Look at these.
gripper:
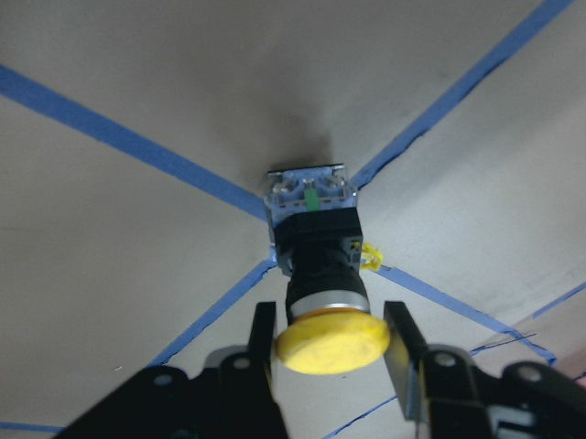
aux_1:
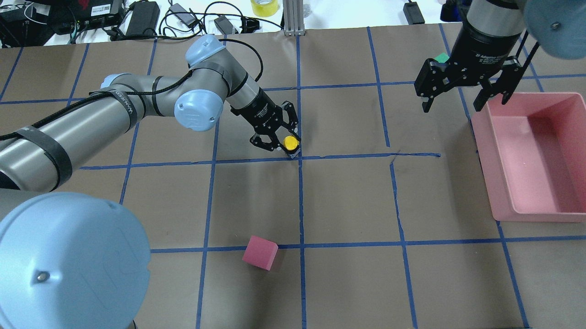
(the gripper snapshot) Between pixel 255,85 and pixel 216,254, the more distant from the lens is pixel 216,254.
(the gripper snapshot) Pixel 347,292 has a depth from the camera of 5.3 inches.
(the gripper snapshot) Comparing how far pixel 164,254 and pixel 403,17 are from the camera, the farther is pixel 164,254.
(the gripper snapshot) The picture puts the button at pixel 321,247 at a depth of 5.8 inches.
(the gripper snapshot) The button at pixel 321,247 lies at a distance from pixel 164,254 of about 3.5 inches.
